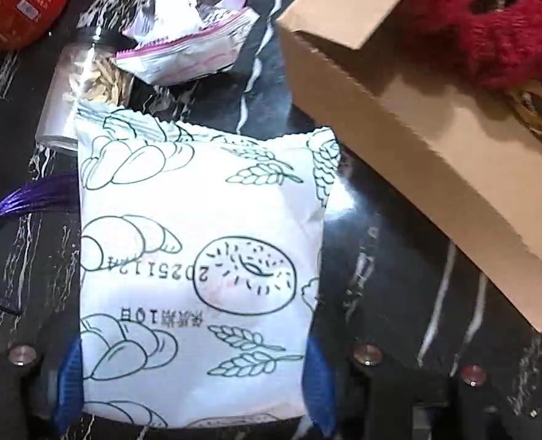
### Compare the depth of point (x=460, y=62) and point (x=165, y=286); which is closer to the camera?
point (x=165, y=286)

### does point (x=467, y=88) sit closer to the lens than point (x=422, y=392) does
no

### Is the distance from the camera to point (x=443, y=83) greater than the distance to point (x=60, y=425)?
yes

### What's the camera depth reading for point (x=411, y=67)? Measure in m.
0.220 m

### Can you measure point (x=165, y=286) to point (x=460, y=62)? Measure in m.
0.216 m

